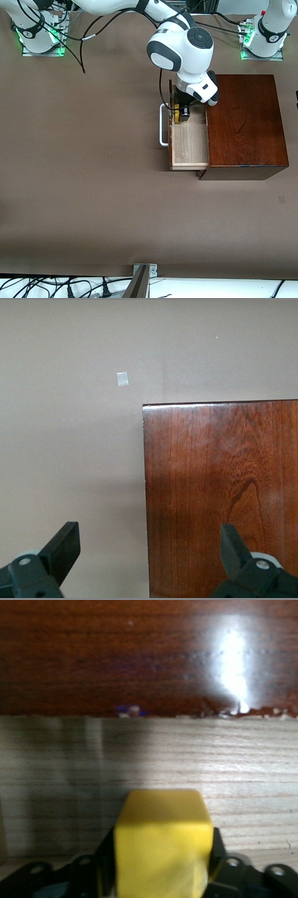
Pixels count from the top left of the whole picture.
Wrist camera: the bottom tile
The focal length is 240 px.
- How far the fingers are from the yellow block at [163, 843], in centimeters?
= 4.1
